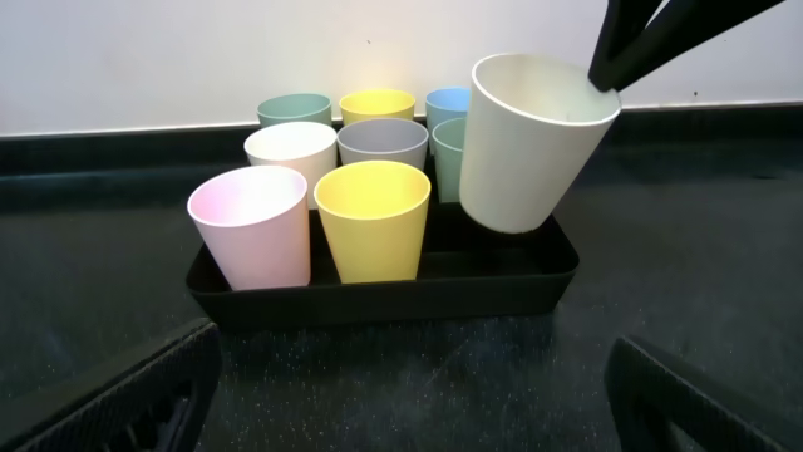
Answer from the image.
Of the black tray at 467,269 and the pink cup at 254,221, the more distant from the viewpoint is the black tray.
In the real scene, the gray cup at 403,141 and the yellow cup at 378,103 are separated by 10 cm, point to point.
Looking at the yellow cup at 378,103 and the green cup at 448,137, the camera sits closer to the green cup.
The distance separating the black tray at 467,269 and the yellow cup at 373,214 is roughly 9 cm.
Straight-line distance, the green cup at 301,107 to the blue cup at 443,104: 16 cm.
